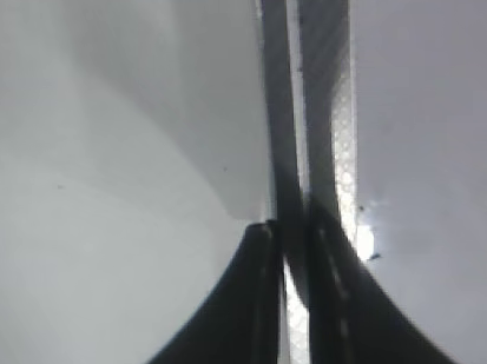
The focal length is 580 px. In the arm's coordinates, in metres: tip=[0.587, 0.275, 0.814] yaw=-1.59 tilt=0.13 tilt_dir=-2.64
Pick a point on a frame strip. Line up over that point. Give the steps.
Frame strip: pixel (302, 28)
Where the gripper would land: (290, 216)
Error right in the picture ≈ 0.002 m
Error up in the picture ≈ 0.049 m
Picture right, in the arm's axes = (cos(yaw), sin(yaw)) = (cos(-1.59), sin(-1.59)) = (-0.019, -1.000)
Picture up, in the arm's axes = (-sin(yaw), cos(yaw)) = (1.000, -0.019)
Move = error right × picture right + error up × picture up = 0.002 × (-0.019, -1.000) + 0.049 × (1.000, -0.019) = (0.049, -0.003) m
Target = tip + move = (0.587, 0.275) + (0.049, -0.003) = (0.636, 0.272) m
Distance to move = √(0.049² + (-0.003)²) = 0.049 m
Lined up before moving (within 0.02 m)? 0.049 ≥ 0.02, so no
